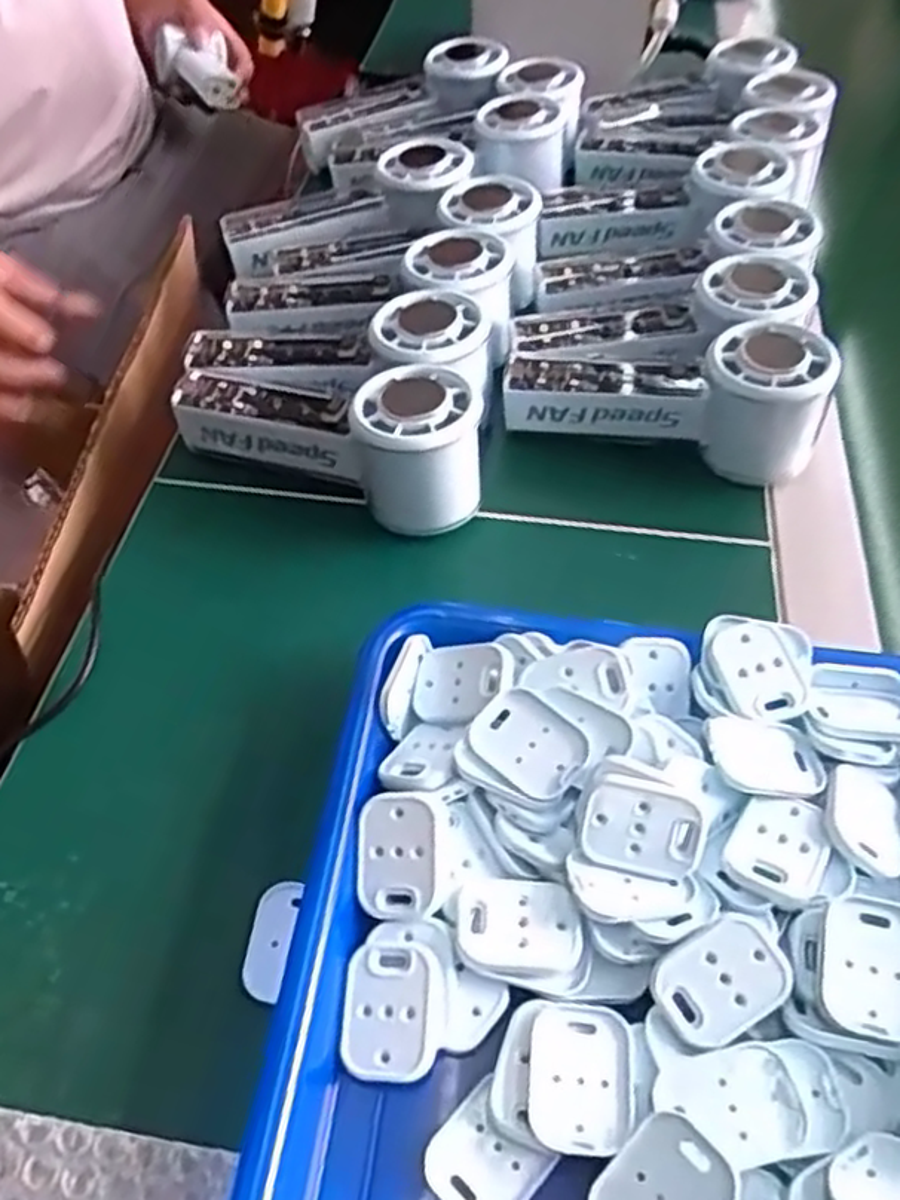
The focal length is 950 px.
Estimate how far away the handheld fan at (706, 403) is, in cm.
46.4
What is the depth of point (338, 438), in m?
0.424
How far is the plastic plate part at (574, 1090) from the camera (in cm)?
27.9
